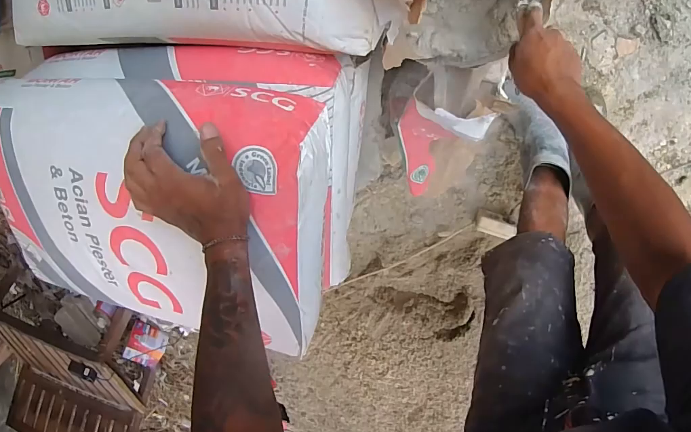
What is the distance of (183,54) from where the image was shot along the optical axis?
479 millimetres

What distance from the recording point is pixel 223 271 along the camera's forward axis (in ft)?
1.159

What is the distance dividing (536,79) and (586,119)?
0.071m

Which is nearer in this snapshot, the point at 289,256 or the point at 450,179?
the point at 289,256

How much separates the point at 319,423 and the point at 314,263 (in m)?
1.221

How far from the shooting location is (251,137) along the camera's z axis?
14.69 inches

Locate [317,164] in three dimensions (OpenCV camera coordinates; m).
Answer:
(-0.027, -0.050, 0.403)

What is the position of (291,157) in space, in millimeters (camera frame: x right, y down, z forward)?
(-49, -53, 371)

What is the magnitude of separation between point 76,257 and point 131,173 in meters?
0.238

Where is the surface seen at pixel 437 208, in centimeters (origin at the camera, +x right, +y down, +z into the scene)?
(23.0, -1.9, 102.6)

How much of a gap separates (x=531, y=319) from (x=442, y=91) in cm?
37.2

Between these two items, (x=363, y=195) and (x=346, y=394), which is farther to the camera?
(x=346, y=394)

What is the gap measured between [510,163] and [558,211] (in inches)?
10.48

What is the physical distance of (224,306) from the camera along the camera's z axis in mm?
336

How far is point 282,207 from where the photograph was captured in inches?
15.56

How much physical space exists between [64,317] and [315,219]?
1.721m

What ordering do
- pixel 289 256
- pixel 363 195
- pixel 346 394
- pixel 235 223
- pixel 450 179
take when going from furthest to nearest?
1. pixel 346 394
2. pixel 363 195
3. pixel 450 179
4. pixel 289 256
5. pixel 235 223

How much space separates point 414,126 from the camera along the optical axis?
67.2 cm

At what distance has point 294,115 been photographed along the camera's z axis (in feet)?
1.290

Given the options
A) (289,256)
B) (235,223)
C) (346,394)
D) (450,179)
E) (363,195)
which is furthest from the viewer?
(346,394)

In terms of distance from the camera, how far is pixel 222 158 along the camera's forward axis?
0.344 meters

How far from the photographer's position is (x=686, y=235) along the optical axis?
24.5 cm
